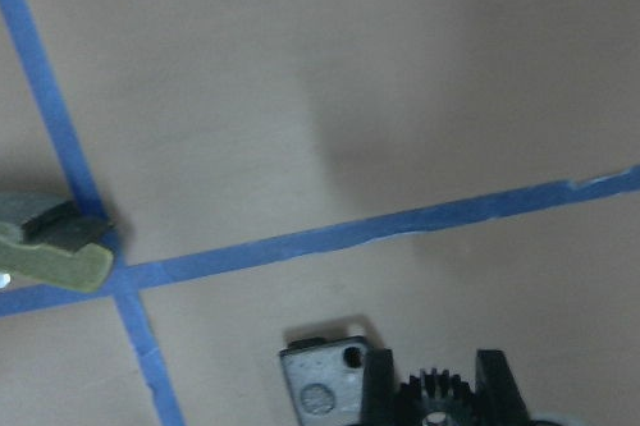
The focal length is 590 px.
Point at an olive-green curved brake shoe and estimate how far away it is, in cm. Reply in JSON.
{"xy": [32, 236], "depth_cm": 19.7}
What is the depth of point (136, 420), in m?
0.243
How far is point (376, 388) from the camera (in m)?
0.137
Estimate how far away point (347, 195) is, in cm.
22.0
